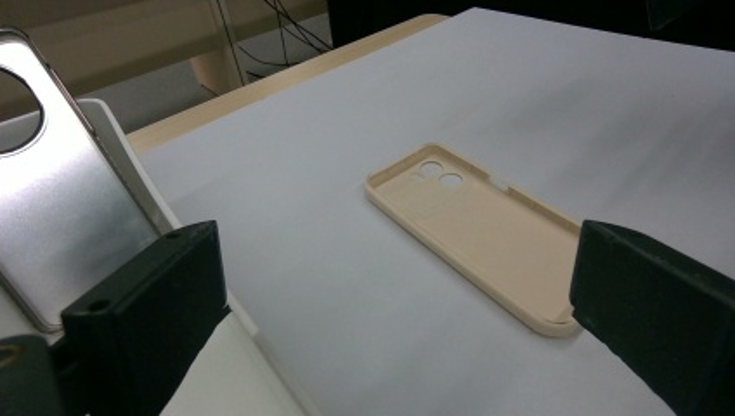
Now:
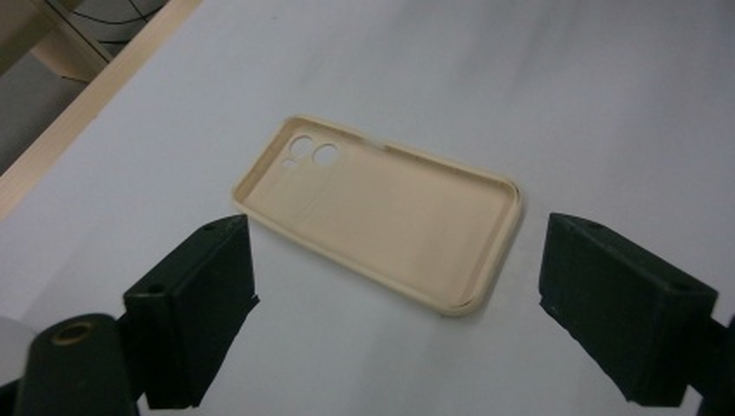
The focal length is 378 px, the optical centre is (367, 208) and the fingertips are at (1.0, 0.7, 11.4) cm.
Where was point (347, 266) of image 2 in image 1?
[452, 263]
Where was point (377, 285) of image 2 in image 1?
[475, 286]
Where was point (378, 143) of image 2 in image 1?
[504, 184]
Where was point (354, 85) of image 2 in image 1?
[489, 140]
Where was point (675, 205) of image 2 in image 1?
out of view
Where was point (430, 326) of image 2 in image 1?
[518, 336]
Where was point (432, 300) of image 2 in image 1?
[527, 309]
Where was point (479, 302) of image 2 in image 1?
[572, 330]
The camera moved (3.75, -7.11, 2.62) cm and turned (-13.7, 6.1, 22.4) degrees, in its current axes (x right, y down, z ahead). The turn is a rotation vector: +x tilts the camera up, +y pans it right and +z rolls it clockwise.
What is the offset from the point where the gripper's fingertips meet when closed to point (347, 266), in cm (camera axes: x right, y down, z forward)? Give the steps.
Match in image 1: (452, 263)
Lens distortion: small
Without the rotation = (452, 263) rotated by (13.7, -6.1, -22.4) degrees = (408, 146)
Parallax in y = 146 - 266 = -120 px
Pixels from centre = 146 - 208 = -62 px
Depth = (focal length * move down - pixels from centre * move ahead) / parallax = (378 * (-7.11) - (-62) * 2.62) / (-120) = (-2687.58 - (-162.44)) / (-120) = -2525.14 / (-120) = 21.0 cm
Right of the camera = (x - centre x) * depth / focal length = (347 - 367) * 21.0 / 378 = -1.1 cm
Down from the camera = (y - centre y) * depth / focal length = (266 - 208) * 21.0 / 378 = 3.2 cm
Offset = (right, down, depth) - fingertips = (-1.1, 3.2, 21.0) - (1.0, 0.7, 11.4) = (-2.1, 2.5, 9.6) cm
Is that point where the fingertips would close? no
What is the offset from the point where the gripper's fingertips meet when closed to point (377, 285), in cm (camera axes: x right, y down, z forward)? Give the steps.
Match in image 1: (475, 286)
Lens distortion: small
Without the rotation = (475, 286) rotated by (13.7, -6.1, -22.4) degrees = (436, 158)
Parallax in y = 158 - 285 = -127 px
Pixels from centre = 158 - 208 = -50 px
Depth = (focal length * move down - pixels from centre * move ahead) / parallax = (378 * (-7.11) - (-50) * 2.62) / (-127) = (-2687.58 - (-131)) / (-127) = -2556.58 / (-127) = 20.1 cm
Right of the camera = (x - centre x) * depth / focal length = (377 - 367) * 20.1 / 378 = 0.5 cm
Down from the camera = (y - centre y) * depth / focal length = (285 - 208) * 20.1 / 378 = 4.1 cm
Offset = (right, down, depth) - fingertips = (0.5, 4.1, 20.1) - (1.0, 0.7, 11.4) = (-0.5, 3.4, 8.7) cm
Is that point where the fingertips would close? no
